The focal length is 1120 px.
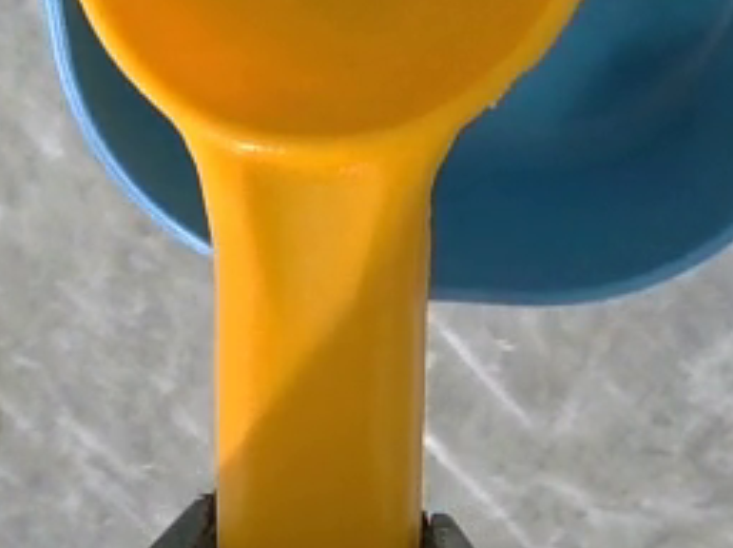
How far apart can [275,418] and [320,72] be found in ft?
0.113

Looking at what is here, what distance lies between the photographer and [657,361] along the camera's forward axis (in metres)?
0.250

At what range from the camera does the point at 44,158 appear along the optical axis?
29.6 centimetres

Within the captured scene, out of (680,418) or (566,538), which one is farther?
(566,538)

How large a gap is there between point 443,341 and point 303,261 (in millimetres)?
167

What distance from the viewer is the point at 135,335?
322 millimetres

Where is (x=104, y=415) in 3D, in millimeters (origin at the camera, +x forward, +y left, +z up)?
(351, 83, -45)

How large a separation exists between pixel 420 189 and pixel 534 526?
0.206 m

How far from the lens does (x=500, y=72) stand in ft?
0.351

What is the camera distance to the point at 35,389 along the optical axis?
0.358 meters

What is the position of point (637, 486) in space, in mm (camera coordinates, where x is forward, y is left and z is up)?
(274, -68, -53)

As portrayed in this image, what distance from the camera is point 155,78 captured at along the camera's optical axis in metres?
0.107

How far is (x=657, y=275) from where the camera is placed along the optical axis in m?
0.155

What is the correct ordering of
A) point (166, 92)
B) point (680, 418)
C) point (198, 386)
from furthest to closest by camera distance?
point (198, 386) > point (680, 418) > point (166, 92)

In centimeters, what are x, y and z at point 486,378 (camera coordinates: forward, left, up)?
(27.5, -3.0, -2.6)

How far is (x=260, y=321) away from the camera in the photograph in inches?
4.38

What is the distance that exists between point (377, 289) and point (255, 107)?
0.069 feet

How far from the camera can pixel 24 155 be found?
0.978 ft

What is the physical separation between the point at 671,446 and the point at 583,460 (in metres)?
0.024

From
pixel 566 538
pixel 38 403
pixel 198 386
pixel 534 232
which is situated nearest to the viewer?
pixel 534 232

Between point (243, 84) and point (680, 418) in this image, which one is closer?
point (243, 84)
